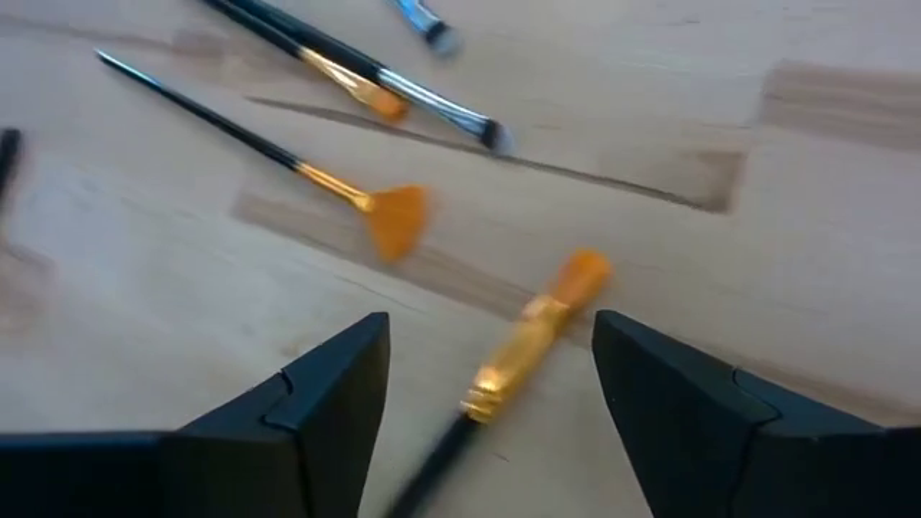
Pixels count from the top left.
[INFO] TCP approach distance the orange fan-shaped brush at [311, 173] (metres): 0.064
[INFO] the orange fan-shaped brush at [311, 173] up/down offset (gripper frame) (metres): 0.025 up
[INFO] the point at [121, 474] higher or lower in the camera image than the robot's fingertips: lower
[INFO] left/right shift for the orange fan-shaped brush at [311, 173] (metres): 0.061 to the left
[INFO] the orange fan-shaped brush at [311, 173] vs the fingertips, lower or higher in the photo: higher
